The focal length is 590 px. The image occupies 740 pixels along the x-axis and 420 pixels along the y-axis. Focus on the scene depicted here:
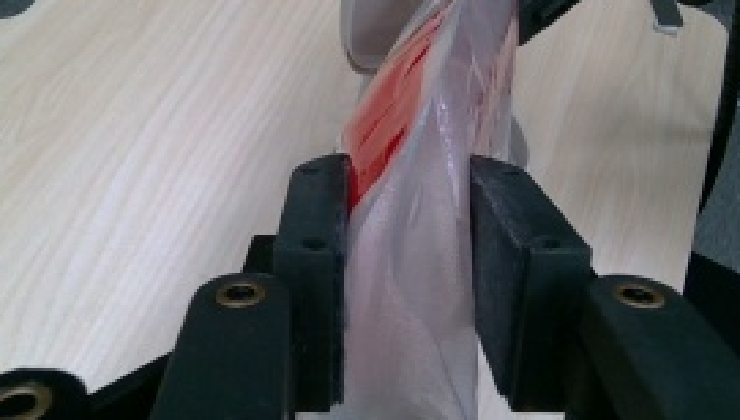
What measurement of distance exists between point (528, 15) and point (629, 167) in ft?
0.737

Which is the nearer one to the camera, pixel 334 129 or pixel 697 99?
pixel 334 129

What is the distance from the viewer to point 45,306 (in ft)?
1.104

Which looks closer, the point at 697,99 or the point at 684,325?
the point at 684,325

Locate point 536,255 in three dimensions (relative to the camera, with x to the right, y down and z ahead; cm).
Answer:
(2.3, 0.6, 8.1)

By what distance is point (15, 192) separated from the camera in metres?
0.362

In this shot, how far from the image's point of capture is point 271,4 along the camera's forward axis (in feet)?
1.461

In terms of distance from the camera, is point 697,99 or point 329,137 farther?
point 697,99

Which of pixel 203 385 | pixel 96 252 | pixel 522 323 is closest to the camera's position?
pixel 203 385

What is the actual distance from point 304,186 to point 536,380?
0.050 meters

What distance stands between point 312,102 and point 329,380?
1.122 feet

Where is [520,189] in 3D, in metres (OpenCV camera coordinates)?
(0.025, -0.003, 0.100)

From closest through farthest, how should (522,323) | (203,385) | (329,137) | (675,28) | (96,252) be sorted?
(203,385) < (522,323) < (96,252) < (329,137) < (675,28)

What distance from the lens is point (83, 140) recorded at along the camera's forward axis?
0.381 meters

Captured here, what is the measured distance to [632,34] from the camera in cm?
47.7

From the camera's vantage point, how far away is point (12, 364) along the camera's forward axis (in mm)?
322

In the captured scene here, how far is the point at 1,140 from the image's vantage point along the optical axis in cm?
37.5

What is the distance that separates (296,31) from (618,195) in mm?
259

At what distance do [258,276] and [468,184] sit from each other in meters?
0.046

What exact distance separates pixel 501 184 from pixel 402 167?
0.017 meters

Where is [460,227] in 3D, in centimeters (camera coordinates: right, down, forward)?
(1.6, 0.3, 10.3)

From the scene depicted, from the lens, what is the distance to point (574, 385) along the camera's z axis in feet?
0.271

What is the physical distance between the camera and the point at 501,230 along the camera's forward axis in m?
0.089
